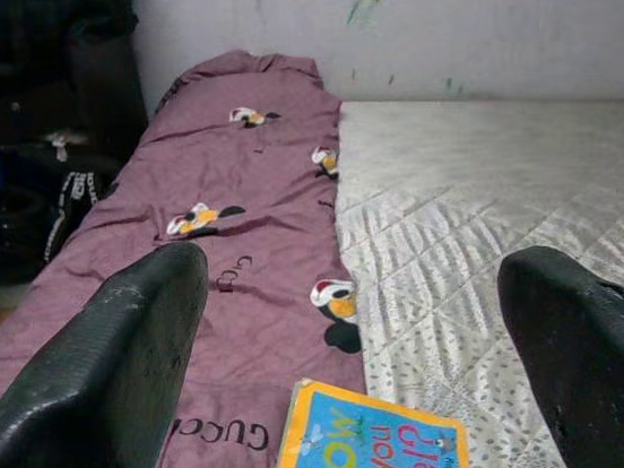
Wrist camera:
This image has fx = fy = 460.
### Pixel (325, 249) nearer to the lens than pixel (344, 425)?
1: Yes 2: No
2: No

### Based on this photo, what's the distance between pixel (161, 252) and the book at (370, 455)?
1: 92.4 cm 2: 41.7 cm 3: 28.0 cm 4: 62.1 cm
2: 41.7 cm

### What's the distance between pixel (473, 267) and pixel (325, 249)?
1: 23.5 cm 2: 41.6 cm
1: 23.5 cm

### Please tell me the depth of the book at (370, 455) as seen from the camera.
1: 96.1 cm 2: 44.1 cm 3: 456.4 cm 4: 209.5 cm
2: 44.1 cm

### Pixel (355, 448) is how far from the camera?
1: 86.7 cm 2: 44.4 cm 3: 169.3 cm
2: 44.4 cm

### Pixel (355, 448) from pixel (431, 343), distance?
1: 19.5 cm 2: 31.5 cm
1: 19.5 cm

